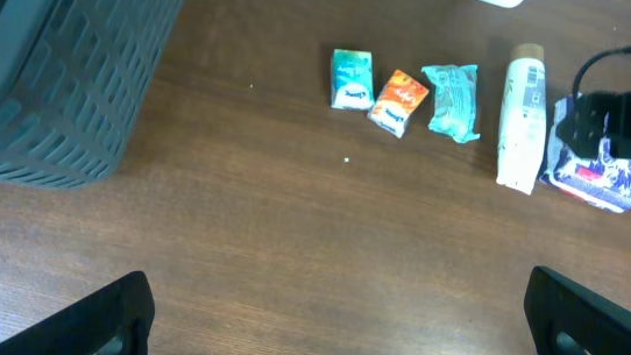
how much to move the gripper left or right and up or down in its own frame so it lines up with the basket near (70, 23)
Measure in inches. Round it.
7 in to the left and 2 in up.
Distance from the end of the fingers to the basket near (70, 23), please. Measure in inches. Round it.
Around 9 in.
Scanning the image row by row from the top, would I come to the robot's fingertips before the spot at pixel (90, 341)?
Yes.
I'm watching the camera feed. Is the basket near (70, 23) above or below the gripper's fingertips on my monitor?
Above.
